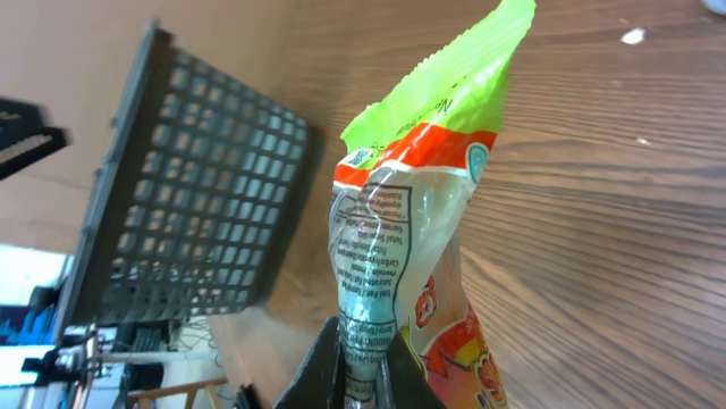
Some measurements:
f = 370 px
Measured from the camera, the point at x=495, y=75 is 8.5 cm away.
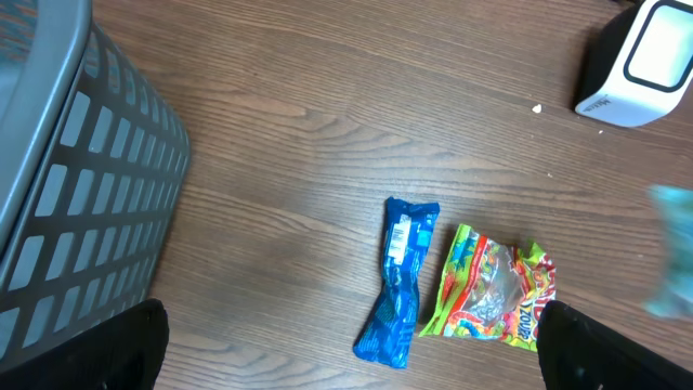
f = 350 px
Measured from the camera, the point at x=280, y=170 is 41.0 cm away.
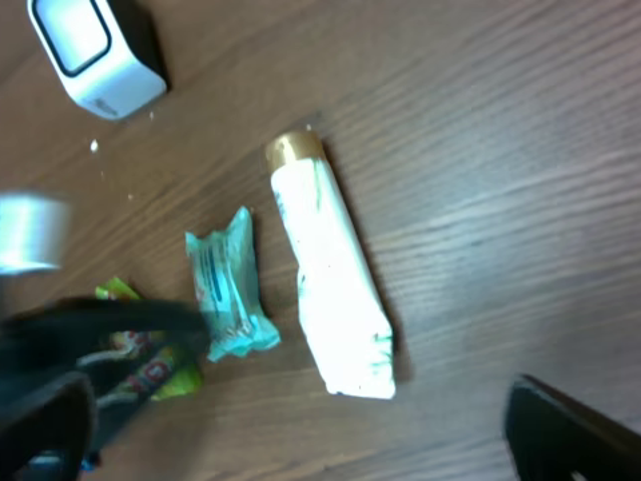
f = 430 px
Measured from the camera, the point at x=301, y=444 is 36.9 cm away.
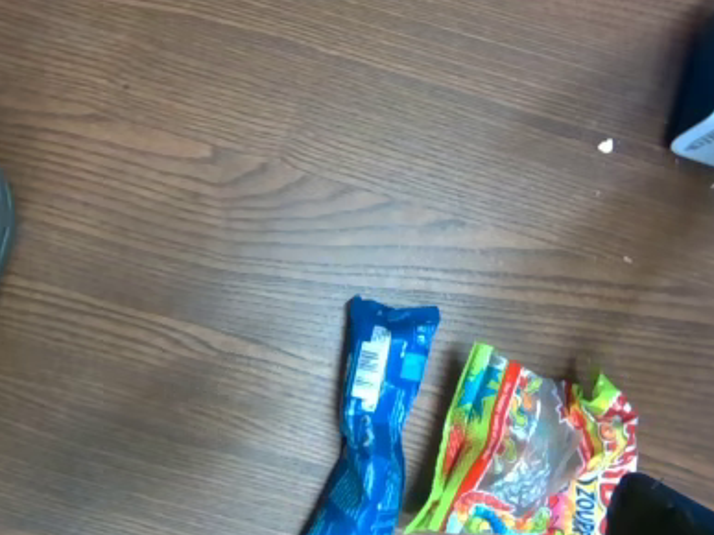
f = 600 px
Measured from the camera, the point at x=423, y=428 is 42.2 cm away.
